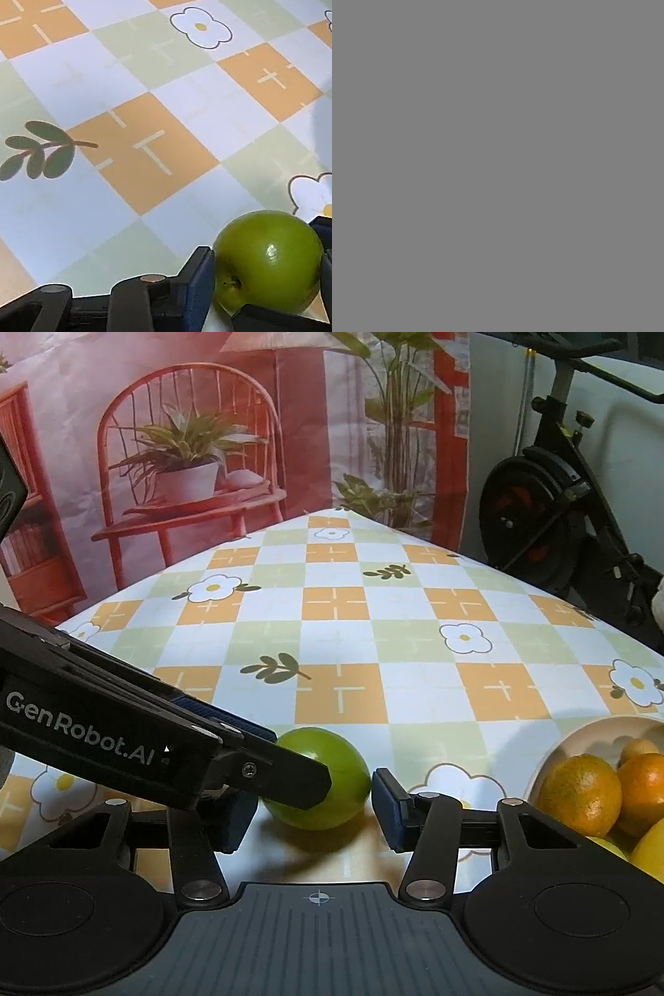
[INFO] camera-to-round green apple at pixel (268, 261) distance: 0.145 meters
[INFO] camera depth of pixel (221, 132): 0.241 meters
[INFO] closer to viewer pixel (208, 202) vs pixel (326, 140): pixel (208, 202)
[INFO] pixel (161, 325) depth (from camera): 0.105 meters
[INFO] spatial distance the round green apple at pixel (268, 261) to pixel (208, 202): 0.071 meters
[INFO] d(pixel (323, 236), pixel (326, 140)): 0.101 meters
